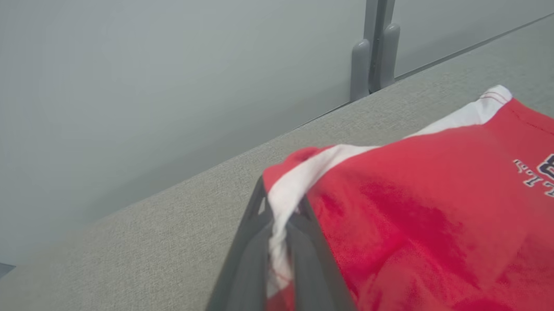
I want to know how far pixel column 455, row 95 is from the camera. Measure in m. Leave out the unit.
0.262
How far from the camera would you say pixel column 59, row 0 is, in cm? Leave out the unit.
26.3
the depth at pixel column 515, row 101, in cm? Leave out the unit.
23.4
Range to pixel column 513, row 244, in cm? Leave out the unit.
16.1
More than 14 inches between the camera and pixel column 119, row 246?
no
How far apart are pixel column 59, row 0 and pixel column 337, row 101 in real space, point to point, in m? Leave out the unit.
0.480
